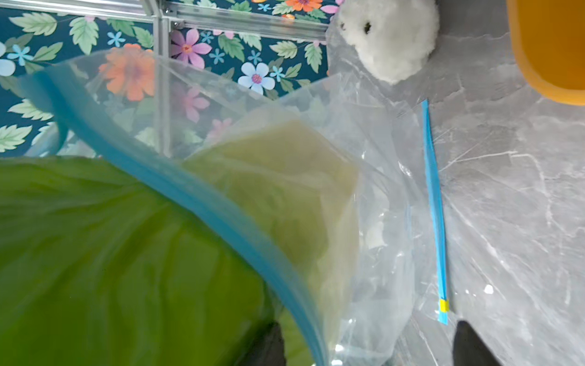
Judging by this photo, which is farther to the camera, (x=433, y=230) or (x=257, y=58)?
(x=257, y=58)

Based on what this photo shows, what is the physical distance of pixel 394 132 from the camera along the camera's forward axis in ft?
1.565

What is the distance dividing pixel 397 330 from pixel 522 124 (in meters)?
0.372

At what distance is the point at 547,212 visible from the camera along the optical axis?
0.229 meters

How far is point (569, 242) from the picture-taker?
21.2 centimetres

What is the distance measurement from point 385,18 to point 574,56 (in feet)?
0.657

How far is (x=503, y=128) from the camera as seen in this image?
265mm

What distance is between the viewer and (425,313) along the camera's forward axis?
0.425m

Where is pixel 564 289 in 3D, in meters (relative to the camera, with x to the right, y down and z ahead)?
(0.221, 0.083, 0.220)

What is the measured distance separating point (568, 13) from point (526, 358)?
27.9 centimetres

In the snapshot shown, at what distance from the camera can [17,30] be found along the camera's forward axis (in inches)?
29.76

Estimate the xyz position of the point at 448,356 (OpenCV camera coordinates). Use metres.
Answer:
(0.200, 0.207, 0.379)

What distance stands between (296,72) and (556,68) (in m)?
0.744

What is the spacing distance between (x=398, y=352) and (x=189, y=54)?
761 mm

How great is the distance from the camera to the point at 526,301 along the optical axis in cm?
25.7

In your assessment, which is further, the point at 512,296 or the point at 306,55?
the point at 306,55

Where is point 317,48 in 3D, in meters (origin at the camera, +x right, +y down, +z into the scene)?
(0.076, -0.356, 0.865)

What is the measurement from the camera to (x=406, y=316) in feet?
1.564

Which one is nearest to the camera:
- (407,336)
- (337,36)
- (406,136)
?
(406,136)

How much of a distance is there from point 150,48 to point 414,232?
28.29 inches

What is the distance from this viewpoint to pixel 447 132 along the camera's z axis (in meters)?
0.349

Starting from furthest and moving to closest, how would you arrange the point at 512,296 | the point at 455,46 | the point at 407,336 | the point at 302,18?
the point at 302,18 > the point at 407,336 > the point at 455,46 > the point at 512,296

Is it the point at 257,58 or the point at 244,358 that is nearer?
the point at 244,358
